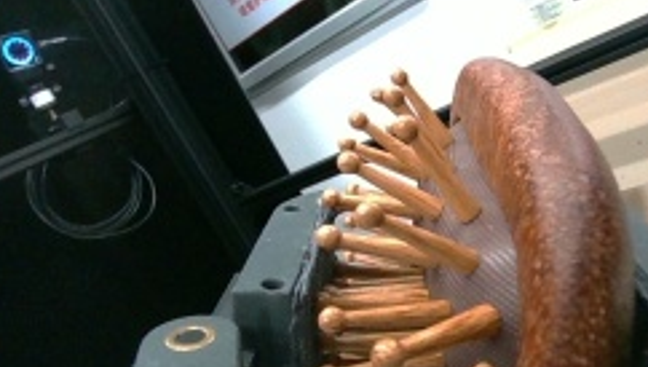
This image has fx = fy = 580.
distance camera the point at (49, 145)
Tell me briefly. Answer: 1.31m from the camera.
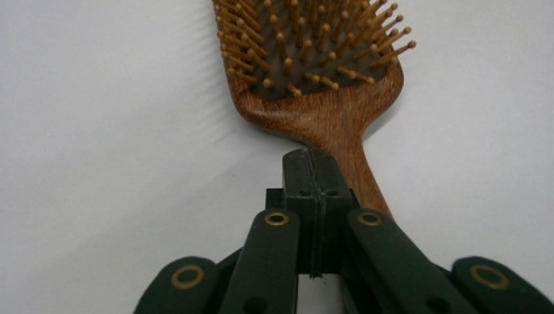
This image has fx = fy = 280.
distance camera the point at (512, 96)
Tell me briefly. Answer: 0.14m from the camera.
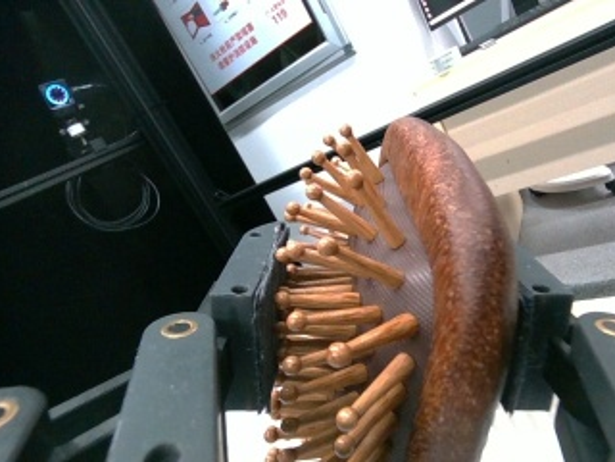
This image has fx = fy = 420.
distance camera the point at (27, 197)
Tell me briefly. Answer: 1.15m from the camera.
